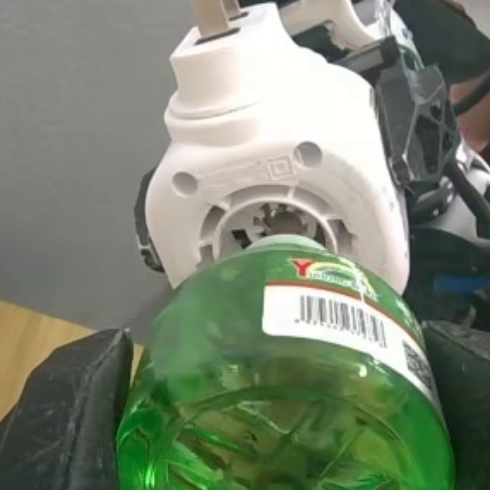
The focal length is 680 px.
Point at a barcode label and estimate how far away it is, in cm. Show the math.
Position in the image: (309, 312)
Endpoints: (265, 295), (427, 365)
Span in the image = √((427 - 265)² + (365 - 295)²) = 176 px
Actual span ≈ 2.3 cm
Depth = focal length · actual span / span in the image = 680 · 2.3 / 176 = 8.9 cm
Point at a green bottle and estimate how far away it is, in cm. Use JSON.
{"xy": [285, 449], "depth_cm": 8.5}
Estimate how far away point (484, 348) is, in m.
0.083
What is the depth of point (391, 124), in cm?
15.3
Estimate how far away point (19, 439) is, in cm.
7.0
